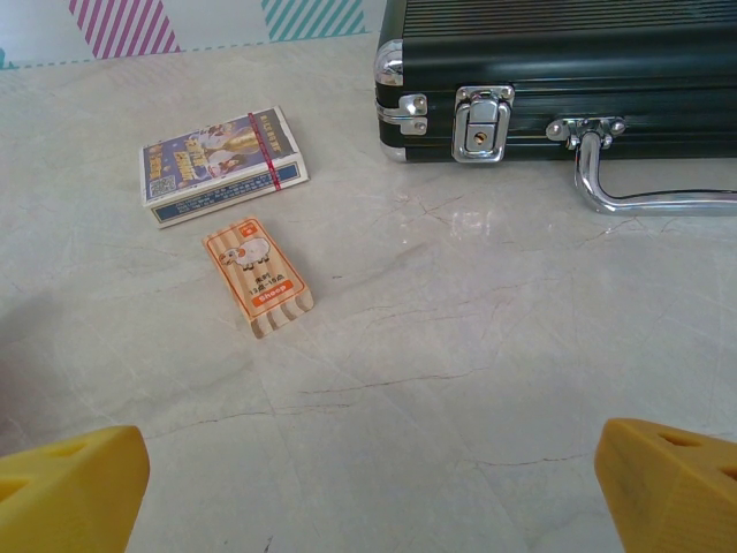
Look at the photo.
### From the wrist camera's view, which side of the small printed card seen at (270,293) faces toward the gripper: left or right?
right

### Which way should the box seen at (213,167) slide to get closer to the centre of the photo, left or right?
right

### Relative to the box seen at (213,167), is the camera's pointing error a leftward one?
no

